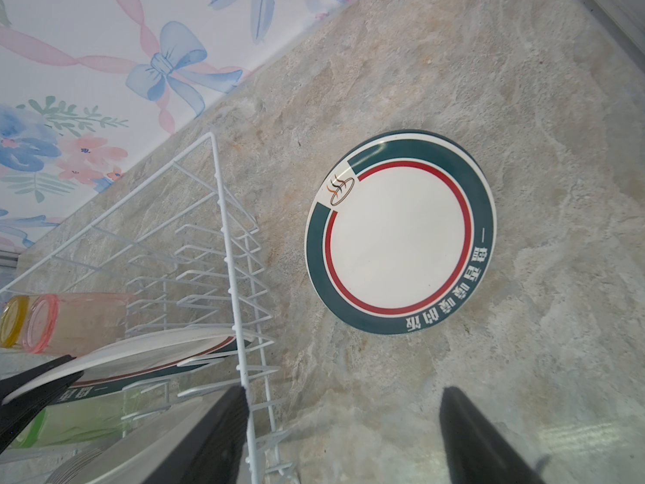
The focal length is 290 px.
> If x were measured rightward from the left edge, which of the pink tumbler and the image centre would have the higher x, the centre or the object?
The centre
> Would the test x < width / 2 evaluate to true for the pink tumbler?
Yes
